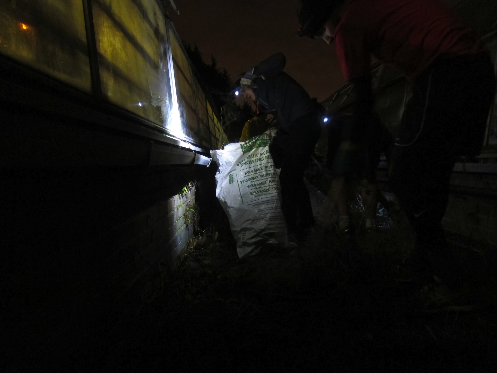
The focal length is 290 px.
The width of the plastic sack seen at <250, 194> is 0.5 meters.
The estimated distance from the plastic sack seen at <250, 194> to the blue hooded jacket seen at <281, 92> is 0.8 meters.
